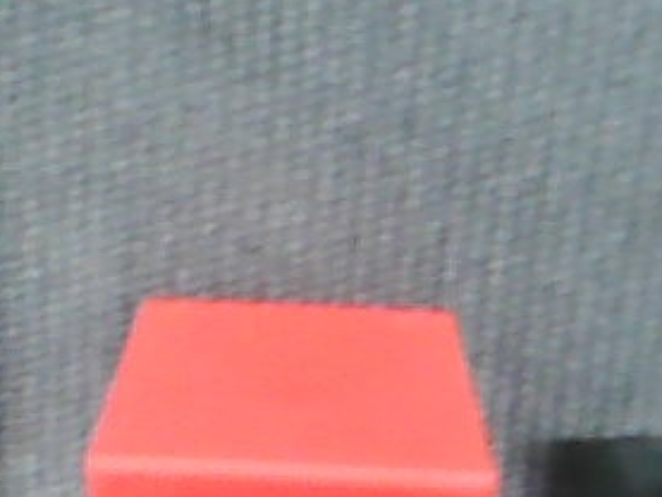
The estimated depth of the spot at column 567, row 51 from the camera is 12 centimeters.
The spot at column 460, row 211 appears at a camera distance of 12 centimeters.
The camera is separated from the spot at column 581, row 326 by 13 centimeters.
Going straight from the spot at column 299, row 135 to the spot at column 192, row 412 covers 3 centimeters.
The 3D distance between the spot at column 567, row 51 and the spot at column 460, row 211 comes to 2 centimeters.
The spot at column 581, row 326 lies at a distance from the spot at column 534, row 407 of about 1 centimeter.
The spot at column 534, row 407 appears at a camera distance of 13 centimeters.
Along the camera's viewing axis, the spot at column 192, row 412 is 10 centimeters out.
